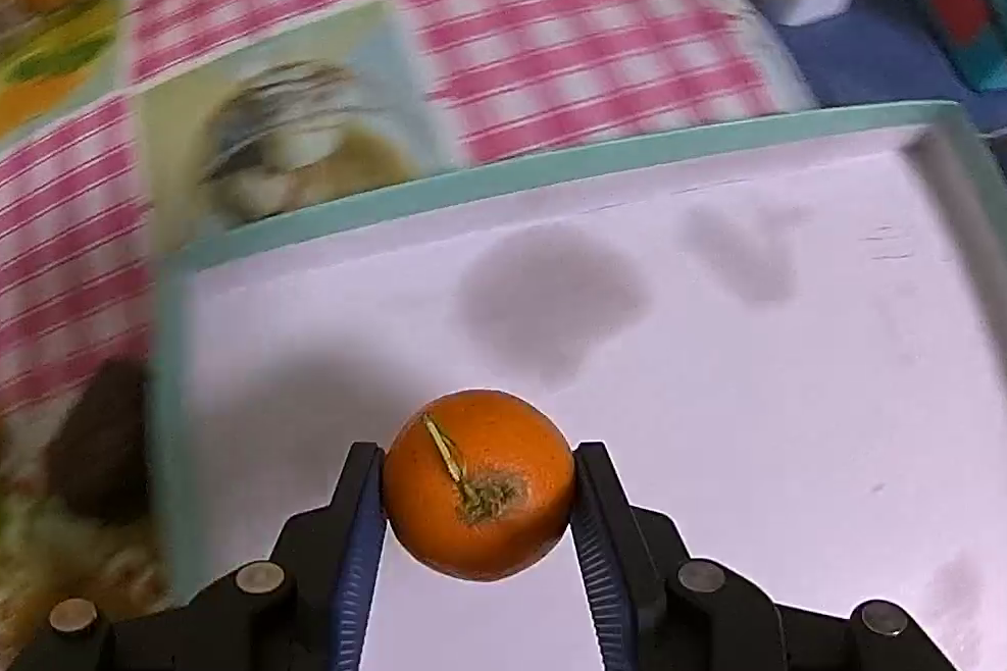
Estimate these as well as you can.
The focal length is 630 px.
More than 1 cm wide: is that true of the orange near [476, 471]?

yep

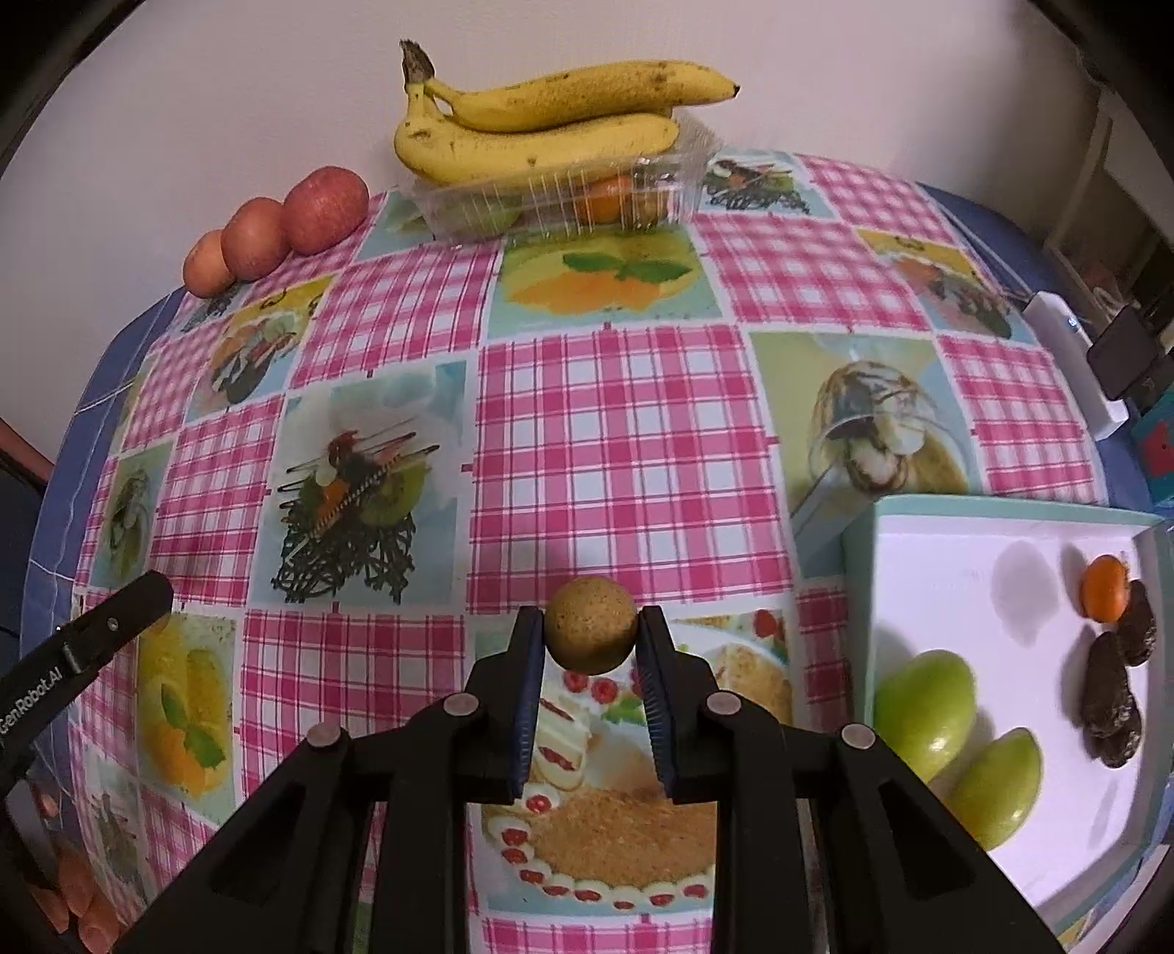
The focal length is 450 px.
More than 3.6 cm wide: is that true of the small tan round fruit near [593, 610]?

nope

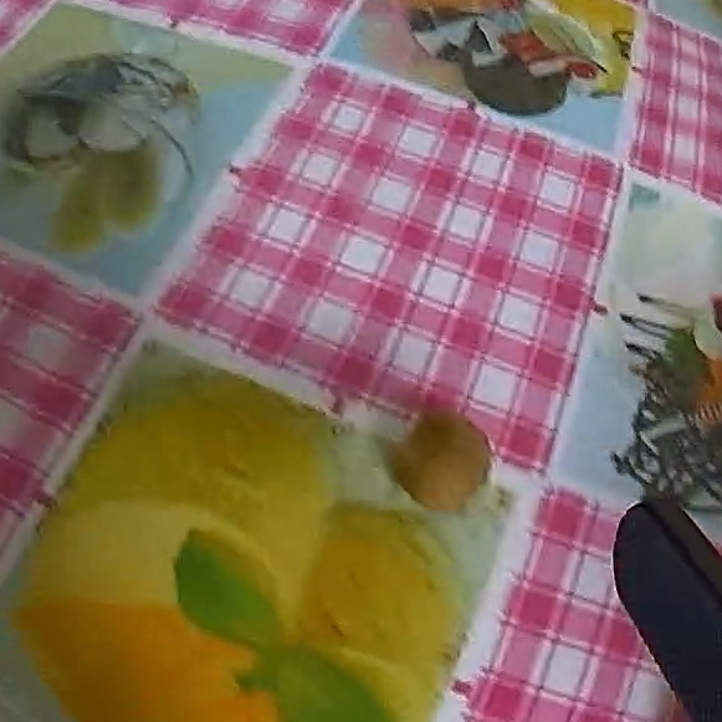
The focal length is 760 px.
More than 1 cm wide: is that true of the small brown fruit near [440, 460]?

yep

